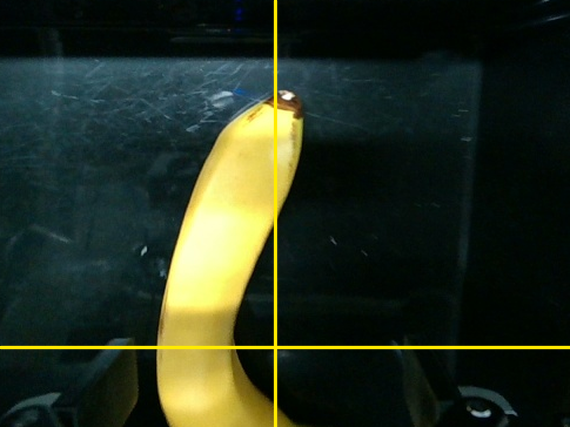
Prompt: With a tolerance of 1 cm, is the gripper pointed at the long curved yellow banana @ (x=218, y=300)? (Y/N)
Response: N

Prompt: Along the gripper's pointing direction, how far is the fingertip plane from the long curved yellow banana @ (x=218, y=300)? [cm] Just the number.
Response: 2.6

